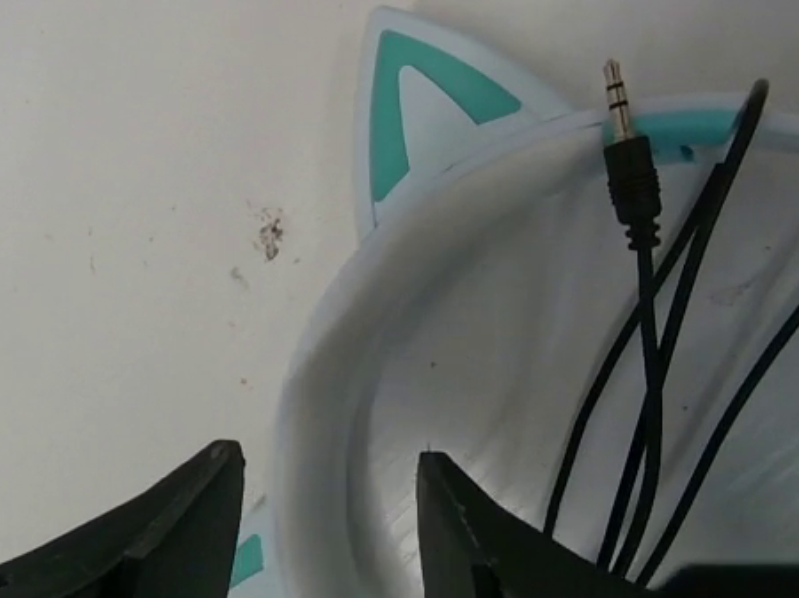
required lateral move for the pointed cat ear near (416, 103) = right
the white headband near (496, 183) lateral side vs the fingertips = right
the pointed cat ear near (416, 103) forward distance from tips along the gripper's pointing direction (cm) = 6.5
